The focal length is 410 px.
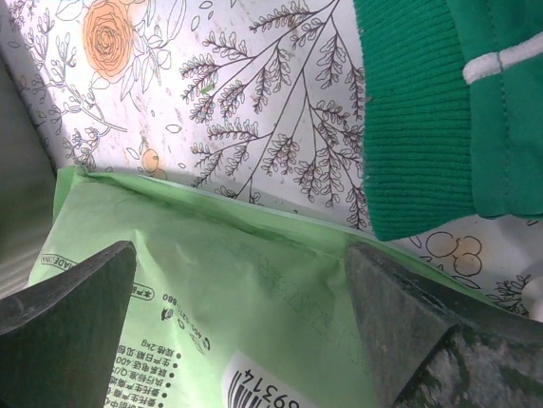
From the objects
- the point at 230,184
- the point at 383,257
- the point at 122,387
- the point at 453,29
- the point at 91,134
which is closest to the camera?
the point at 453,29

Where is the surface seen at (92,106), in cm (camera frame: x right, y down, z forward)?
(-9.7, -5.3, 21.5)

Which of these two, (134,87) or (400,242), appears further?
(134,87)

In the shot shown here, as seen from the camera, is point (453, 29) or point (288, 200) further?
point (288, 200)

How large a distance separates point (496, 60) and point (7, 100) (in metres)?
0.254

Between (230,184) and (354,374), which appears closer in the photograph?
(354,374)

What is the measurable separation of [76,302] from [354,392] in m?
0.089

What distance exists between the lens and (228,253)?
0.157m

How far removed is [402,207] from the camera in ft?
0.345

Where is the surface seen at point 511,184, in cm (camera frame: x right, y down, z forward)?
(4.9, -0.4, 8.8)

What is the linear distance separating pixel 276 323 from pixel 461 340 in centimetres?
7.6

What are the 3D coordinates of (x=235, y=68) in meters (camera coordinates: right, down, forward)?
(-0.014, -0.054, 0.163)

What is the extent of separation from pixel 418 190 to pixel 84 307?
0.087m

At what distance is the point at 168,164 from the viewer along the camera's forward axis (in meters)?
0.195

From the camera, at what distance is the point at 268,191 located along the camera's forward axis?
0.552ft

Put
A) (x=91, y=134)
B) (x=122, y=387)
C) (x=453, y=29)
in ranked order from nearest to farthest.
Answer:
(x=453, y=29), (x=122, y=387), (x=91, y=134)

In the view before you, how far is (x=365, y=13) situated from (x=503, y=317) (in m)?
0.080

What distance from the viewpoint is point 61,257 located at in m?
0.169

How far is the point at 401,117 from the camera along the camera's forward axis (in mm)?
103

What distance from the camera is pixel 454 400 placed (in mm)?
77

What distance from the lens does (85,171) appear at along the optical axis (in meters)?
0.213

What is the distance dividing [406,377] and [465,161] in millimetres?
51

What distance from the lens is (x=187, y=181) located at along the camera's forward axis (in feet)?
0.626
